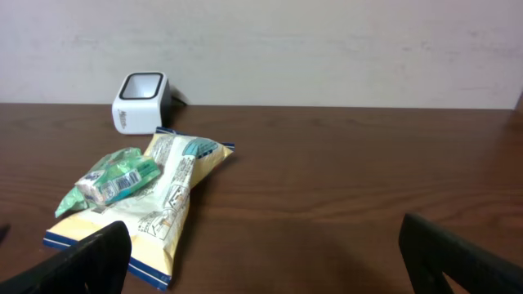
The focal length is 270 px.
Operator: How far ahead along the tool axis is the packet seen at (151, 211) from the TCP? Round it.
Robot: 0.14 m
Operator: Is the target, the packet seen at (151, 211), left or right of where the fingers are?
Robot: left
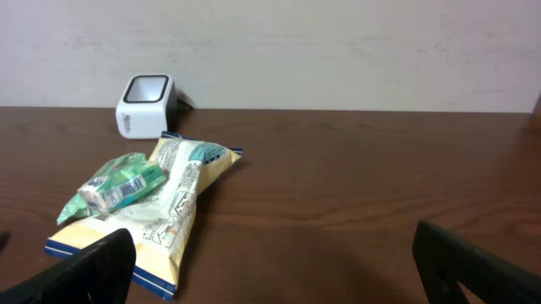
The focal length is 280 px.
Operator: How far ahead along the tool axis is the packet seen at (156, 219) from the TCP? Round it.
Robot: 0.14 m
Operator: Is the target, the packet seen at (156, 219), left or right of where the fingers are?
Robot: left
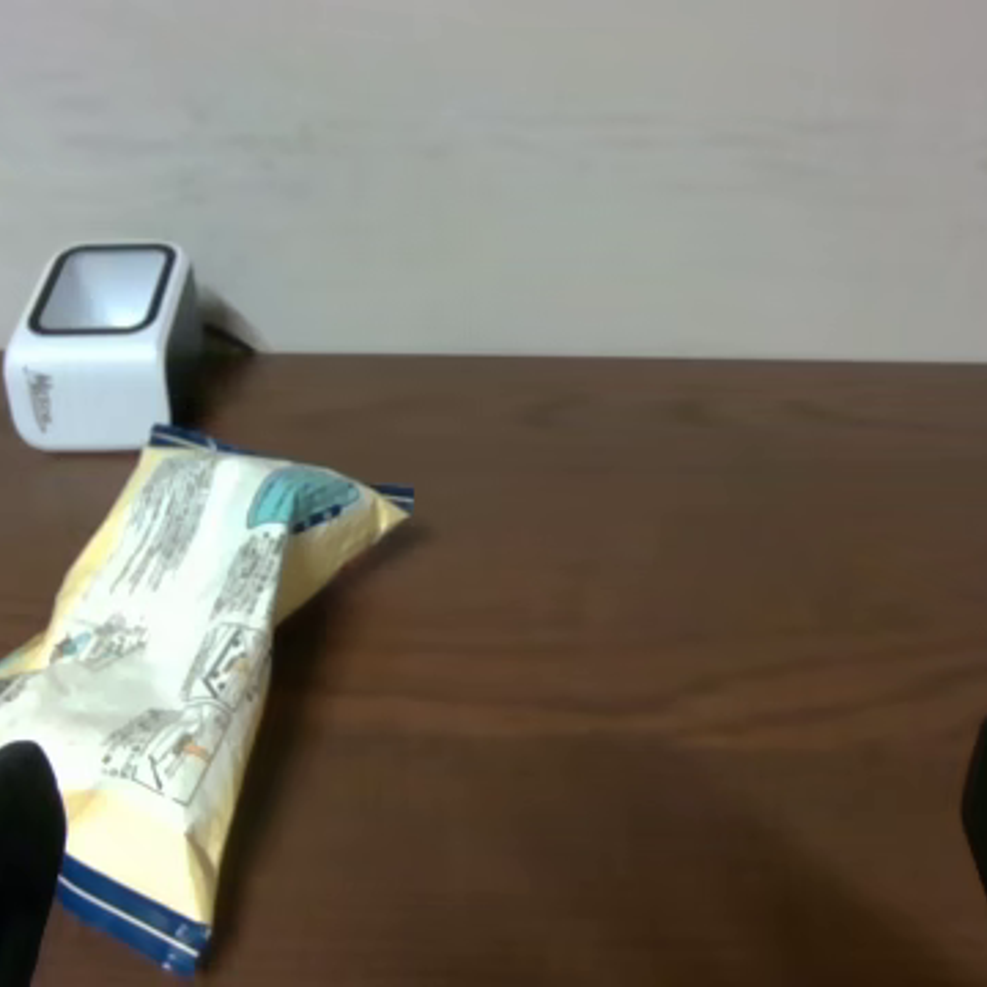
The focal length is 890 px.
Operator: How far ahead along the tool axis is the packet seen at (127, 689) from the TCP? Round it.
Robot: 0.16 m
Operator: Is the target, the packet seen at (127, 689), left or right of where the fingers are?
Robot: left
